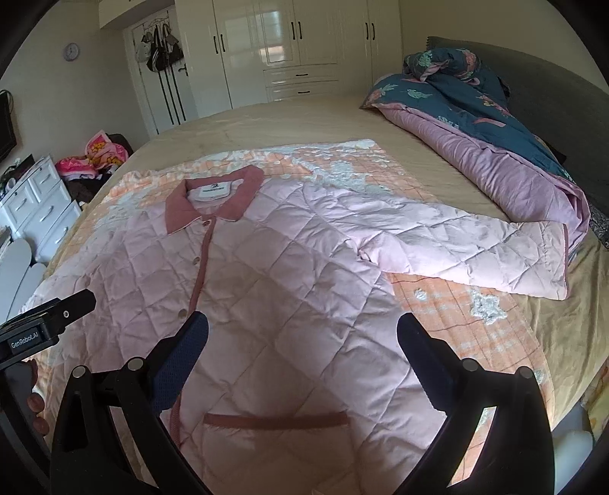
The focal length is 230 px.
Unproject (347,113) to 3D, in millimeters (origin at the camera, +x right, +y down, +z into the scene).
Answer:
(218, -673, 995)

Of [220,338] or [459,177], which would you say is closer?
[220,338]

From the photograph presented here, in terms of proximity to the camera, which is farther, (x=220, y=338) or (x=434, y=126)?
(x=434, y=126)

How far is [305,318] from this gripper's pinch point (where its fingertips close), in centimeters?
11.4

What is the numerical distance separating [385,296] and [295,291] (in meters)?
0.102

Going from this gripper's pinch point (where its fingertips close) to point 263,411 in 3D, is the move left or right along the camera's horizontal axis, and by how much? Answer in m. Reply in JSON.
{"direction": "left", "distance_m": 0.036}

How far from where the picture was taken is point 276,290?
0.269m

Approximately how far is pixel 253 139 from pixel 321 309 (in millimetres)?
727

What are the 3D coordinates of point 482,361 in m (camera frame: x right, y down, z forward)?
(0.204, 0.127, 0.183)

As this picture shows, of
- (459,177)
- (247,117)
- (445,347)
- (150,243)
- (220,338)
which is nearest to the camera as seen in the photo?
(445,347)

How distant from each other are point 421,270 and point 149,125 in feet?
12.042

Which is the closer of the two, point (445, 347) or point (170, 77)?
point (445, 347)

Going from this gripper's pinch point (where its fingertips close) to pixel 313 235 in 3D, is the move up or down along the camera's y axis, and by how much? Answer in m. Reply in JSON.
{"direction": "up", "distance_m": 0.056}

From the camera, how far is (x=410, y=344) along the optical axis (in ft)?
0.286

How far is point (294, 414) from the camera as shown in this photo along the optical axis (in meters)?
0.163

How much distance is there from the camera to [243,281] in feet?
0.937

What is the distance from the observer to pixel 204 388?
18.3 cm

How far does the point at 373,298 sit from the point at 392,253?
0.223 feet

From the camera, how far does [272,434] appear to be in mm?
150

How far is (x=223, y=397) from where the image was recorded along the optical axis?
177 millimetres

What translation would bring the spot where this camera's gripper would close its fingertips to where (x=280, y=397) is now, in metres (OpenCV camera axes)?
(-0.021, 0.094, 0.047)

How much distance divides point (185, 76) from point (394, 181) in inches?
120.38

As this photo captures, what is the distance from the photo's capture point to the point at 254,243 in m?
0.334

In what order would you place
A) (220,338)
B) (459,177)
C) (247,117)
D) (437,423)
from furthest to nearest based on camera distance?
(247,117) > (459,177) > (220,338) > (437,423)

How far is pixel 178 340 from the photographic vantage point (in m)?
0.079

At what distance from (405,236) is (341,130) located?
654 millimetres

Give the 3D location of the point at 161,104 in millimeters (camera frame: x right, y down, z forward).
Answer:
(-1916, -1967, 2277)
